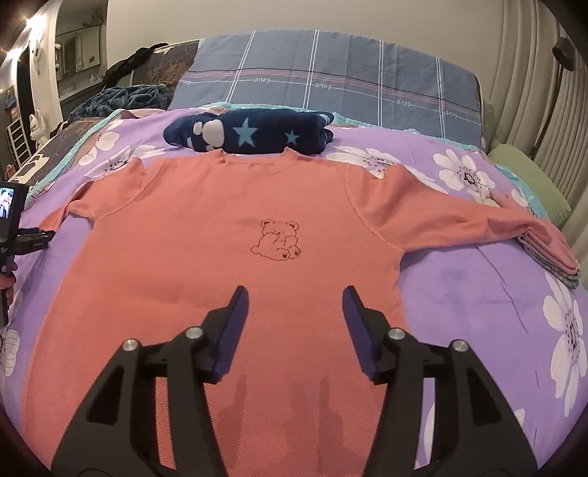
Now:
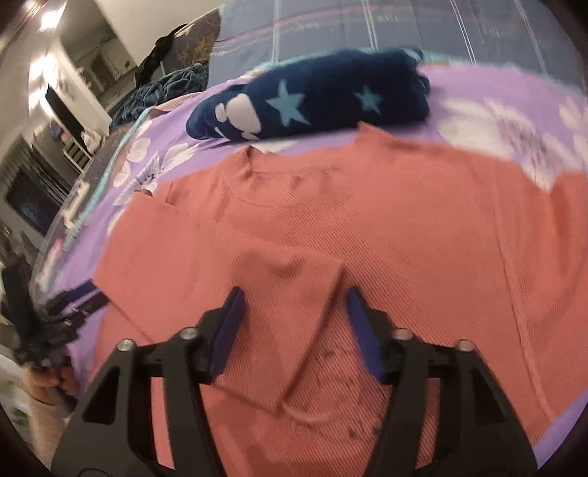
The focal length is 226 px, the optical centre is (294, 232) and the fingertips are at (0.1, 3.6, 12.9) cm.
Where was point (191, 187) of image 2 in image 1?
[179, 163]
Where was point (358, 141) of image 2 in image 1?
[283, 155]
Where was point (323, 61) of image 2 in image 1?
[272, 112]
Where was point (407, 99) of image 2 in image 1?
[312, 140]
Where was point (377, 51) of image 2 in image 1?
[304, 111]
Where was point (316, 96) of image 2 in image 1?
[264, 131]
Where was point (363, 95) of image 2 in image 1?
[289, 134]
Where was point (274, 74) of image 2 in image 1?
[241, 112]
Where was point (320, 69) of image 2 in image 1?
[270, 116]
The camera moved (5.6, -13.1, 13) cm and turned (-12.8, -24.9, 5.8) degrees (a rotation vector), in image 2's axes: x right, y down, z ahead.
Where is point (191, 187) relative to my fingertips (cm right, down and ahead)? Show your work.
Match in image 1: (179, 163)
Lens distortion: too large to triangulate
Depth ≈ 22.2 cm
Right of the camera ≈ -11.1 cm
Down from the camera ≈ -4.9 cm
Offset = (right, down, depth) − fingertips = (-11.1, -4.9, 22.2) − (0.1, 3.6, 12.9) = (-11.2, -8.5, 9.3) cm
Between the fingers? no
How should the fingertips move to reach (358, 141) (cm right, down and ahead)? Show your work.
Match in image 1: (283, 155)
Lens distortion: small
Corrected for the turn = (283, 155) rotated by (12.8, 24.9, -5.8) degrees = (378, 80)
Parallax in y = 80 − 141 = -61 px
Pixels from centre = 80 − 232 = -152 px
Depth = (focal length × move down − pixels from centre × move ahead) ÷ parallax = (226 × (-13.1) − (-152) × 13) ÷ (-61) = (-2960.6 − (-1976)) ÷ (-61) = -984.6 ÷ (-61) = 16.1 cm
Right of the camera ≈ 5.0 cm
Down from the camera ≈ -7.1 cm
Offset = (right, down, depth) − fingertips = (5.0, -7.1, 16.1) − (0.1, 3.6, 12.9) = (4.9, -10.7, 3.2) cm
Between the fingers? no
